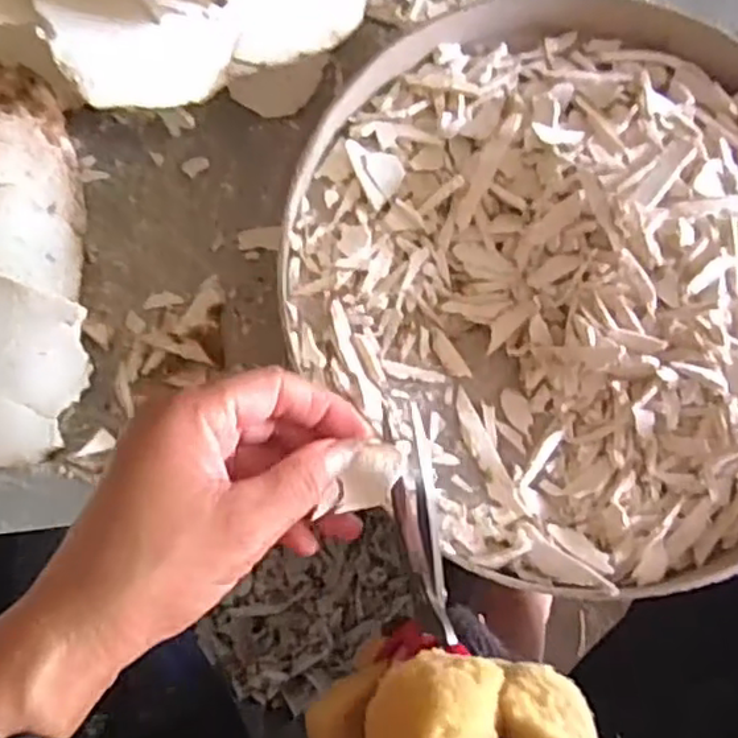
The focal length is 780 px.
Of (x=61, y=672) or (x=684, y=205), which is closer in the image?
(x=61, y=672)

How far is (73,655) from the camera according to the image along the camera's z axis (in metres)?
0.242

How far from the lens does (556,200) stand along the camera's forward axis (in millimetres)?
384

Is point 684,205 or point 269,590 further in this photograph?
point 269,590

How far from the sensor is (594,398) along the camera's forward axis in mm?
375

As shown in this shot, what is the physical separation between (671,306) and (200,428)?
0.776ft

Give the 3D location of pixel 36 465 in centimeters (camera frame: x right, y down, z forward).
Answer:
(-16.0, 4.7, 38.6)

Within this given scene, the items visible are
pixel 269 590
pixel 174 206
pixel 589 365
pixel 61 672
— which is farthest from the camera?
pixel 269 590

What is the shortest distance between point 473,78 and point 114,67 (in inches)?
7.23

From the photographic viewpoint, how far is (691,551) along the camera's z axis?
0.373 m

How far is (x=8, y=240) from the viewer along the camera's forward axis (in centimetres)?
39.8

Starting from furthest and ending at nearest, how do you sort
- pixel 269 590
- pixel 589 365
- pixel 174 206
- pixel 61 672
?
1. pixel 269 590
2. pixel 174 206
3. pixel 589 365
4. pixel 61 672

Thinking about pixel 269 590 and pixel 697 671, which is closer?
pixel 697 671

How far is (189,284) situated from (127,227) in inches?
1.79

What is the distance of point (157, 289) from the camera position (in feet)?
1.344

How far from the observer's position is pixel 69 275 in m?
0.398

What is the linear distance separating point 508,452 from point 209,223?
19.7 cm

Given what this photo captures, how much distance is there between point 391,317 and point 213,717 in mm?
278

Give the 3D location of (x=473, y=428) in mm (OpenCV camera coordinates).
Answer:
(53, 30, 388)

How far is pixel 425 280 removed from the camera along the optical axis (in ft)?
1.316

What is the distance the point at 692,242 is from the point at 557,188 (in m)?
0.073

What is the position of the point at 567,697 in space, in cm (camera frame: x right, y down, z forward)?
(6.9, 11.3, 26.2)

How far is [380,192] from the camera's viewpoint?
40.8 cm
